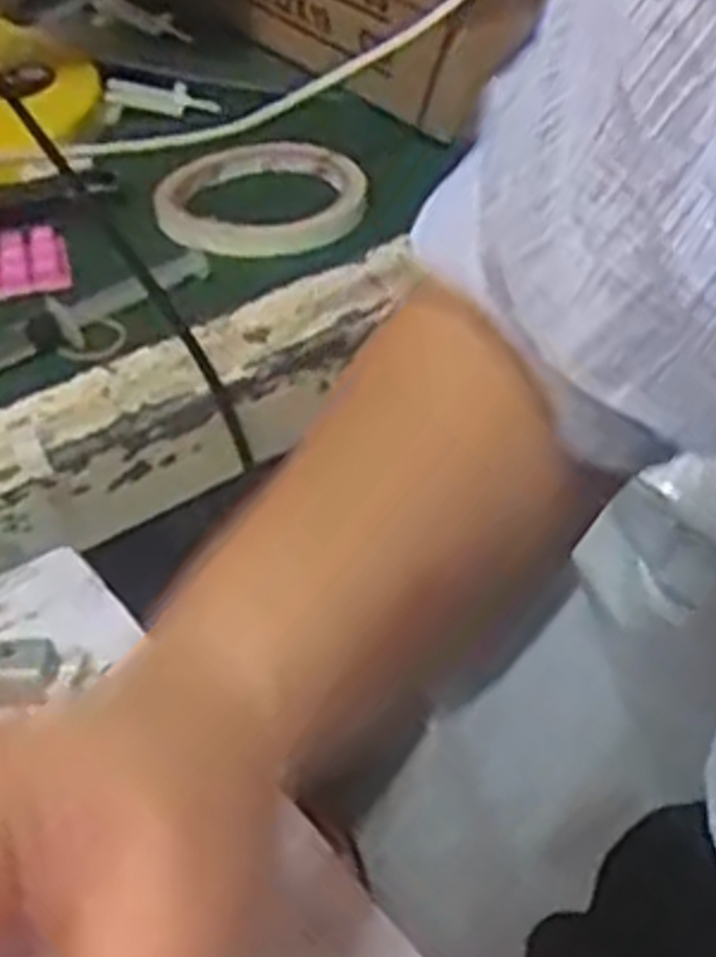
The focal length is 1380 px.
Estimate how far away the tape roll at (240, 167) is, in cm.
66.4
